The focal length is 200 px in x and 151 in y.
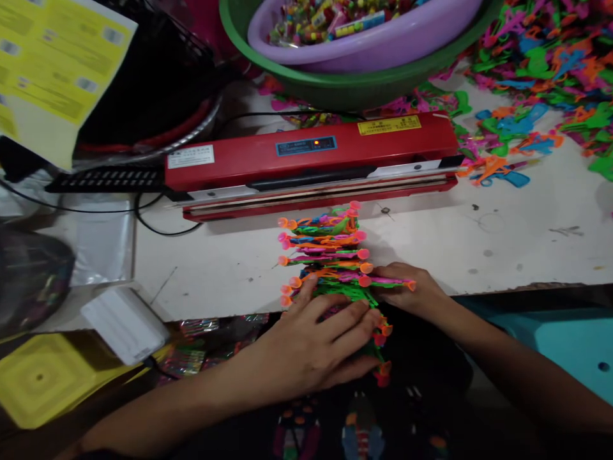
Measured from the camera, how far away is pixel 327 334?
16.3 centimetres

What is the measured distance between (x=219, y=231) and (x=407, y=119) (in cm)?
39.4

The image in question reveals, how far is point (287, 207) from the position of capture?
1.075ft

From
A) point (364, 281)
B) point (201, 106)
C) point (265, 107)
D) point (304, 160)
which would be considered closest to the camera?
point (364, 281)

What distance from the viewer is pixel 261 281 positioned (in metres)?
0.363

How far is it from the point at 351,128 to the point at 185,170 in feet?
0.852

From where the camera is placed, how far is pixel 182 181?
0.329 metres

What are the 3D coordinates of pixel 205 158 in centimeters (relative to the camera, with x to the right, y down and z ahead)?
(-14.6, -14.0, 32.2)

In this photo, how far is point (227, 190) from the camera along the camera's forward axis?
0.297 metres

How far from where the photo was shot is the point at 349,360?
0.184 meters

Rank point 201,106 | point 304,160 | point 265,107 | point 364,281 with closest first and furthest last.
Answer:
1. point 364,281
2. point 304,160
3. point 201,106
4. point 265,107

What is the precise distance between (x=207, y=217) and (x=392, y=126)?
0.338 metres

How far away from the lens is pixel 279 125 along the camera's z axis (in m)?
0.416

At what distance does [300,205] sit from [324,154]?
10.5cm

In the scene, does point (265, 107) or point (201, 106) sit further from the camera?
point (265, 107)

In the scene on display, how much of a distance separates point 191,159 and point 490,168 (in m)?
0.495

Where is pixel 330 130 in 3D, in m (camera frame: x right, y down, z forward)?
(0.037, -0.194, 0.295)

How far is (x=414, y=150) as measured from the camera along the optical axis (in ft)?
0.909

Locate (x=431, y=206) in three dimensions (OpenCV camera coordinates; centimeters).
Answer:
(22.5, -5.6, 33.8)

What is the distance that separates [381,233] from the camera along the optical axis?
1.127 feet

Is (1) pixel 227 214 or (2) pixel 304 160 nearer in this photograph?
(2) pixel 304 160

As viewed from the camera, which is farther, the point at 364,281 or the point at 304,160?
the point at 304,160

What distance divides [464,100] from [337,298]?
516 millimetres
